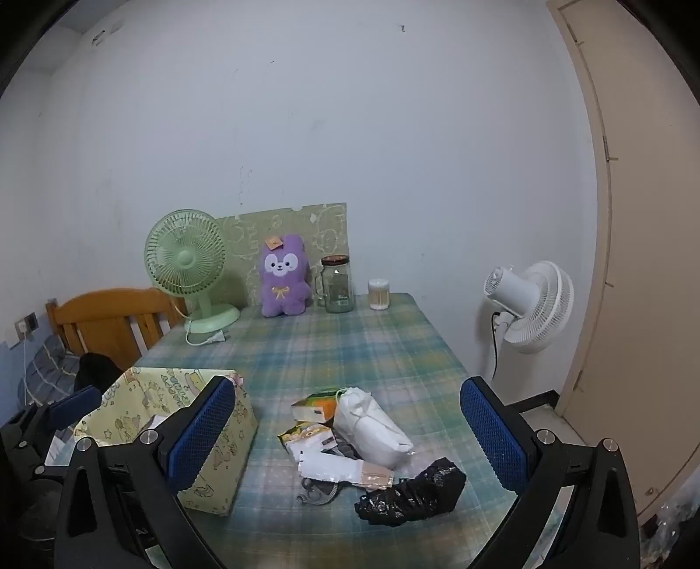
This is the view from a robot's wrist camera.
- Can you tell how far the point at (480,480) is from the camera (cm)? A rough figure will do. Format: JSON
- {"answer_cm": 22}
- Given the point at (541,359) and the point at (328,133), return the one closer to the camera. Format: JSON
- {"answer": "point at (328,133)"}
- If you measured from the camera, would the point at (446,414) or the point at (467,262) be closer? Format: JSON
- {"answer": "point at (446,414)"}
- Let me know the depth of the point at (370,175). (in cm) A rough figure will do. Format: JSON
- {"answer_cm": 70}
- What is the depth value of the point at (495,187) (cm)? A rough figure will do. Format: JSON
- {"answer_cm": 72}
- what is distance between the point at (370,175) and the point at (328,133)
(in cm) A rough figure will do. Format: JSON
- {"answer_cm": 17}
